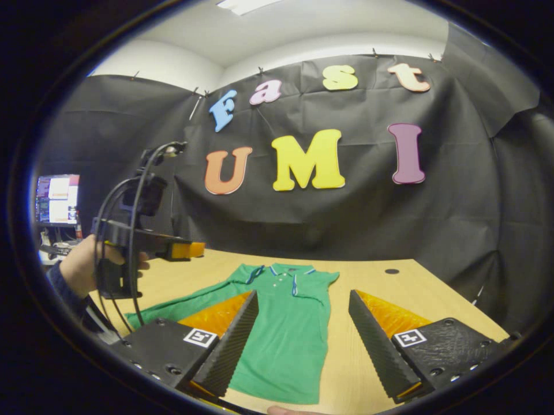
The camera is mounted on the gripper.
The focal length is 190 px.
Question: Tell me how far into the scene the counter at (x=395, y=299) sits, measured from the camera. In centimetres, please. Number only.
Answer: 36

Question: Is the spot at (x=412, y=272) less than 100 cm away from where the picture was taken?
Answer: Yes

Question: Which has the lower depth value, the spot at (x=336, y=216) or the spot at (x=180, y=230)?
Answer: spot at (x=336, y=216)

